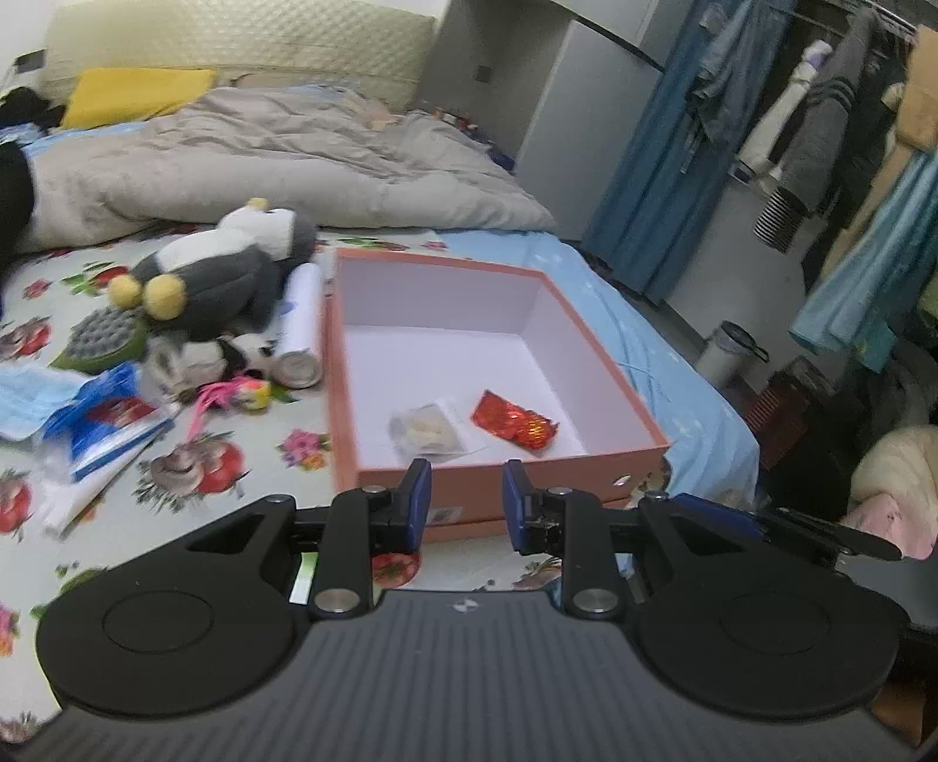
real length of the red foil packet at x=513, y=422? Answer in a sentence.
The overall length of the red foil packet at x=513, y=422 works out to 3.9in.

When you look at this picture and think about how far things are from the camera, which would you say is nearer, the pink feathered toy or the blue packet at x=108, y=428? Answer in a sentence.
Comparing the pink feathered toy with the blue packet at x=108, y=428, the nearer to the camera is the blue packet.

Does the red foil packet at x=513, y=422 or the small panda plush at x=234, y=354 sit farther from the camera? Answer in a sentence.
Given the red foil packet at x=513, y=422 and the small panda plush at x=234, y=354, the farther one from the lens is the red foil packet.

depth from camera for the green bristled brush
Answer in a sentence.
The range from the camera to the green bristled brush is 14.5in.

